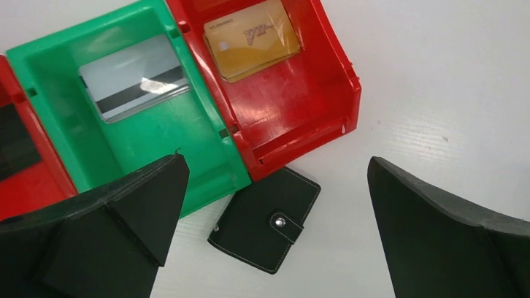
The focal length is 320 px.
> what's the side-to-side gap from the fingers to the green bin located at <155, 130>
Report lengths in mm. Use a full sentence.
With respect to the gripper tips, the lateral displacement of the green bin located at <155, 130> is 130 millimeters to the left.
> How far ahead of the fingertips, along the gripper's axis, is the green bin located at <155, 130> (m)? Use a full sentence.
Along where the gripper points, the separation between its tips and the green bin located at <155, 130> is 0.116 meters.
